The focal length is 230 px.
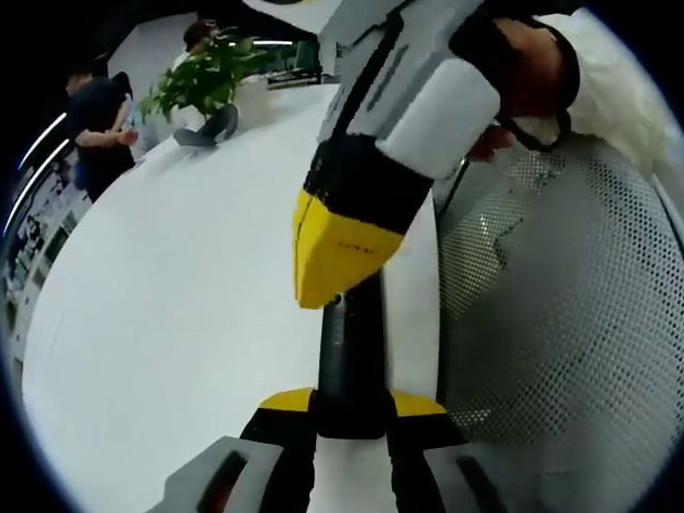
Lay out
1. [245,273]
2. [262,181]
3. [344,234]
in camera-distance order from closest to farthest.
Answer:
[344,234]
[245,273]
[262,181]

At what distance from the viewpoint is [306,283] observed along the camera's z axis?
0.245ft

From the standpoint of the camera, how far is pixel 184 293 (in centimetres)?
17.3

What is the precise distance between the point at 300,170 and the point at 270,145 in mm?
145

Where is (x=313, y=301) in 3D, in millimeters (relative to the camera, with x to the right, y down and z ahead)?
(-11, 16, 82)

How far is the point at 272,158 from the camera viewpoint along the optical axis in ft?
1.086

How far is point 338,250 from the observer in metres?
0.065

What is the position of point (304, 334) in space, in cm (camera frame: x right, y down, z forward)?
(-2.6, 5.2, 14.7)

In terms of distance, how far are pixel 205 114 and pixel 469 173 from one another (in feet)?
2.024

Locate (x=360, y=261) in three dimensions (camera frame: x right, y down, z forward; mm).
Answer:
(6, 1, 69)

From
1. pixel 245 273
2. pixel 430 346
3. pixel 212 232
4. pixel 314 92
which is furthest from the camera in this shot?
pixel 314 92

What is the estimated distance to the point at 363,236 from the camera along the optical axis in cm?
6.2

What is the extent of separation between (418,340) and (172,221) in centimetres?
32.4

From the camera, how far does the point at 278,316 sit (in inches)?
6.16

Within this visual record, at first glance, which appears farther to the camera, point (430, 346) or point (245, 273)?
point (245, 273)

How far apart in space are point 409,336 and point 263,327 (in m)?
0.102

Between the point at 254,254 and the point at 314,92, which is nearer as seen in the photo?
the point at 254,254

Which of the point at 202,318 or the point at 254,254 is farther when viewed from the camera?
the point at 254,254

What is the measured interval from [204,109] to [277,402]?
0.655 metres

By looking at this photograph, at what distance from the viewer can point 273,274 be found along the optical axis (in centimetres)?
18.1

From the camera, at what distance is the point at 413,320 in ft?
0.487

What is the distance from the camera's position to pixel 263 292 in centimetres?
17.0

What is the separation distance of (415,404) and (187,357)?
161 mm
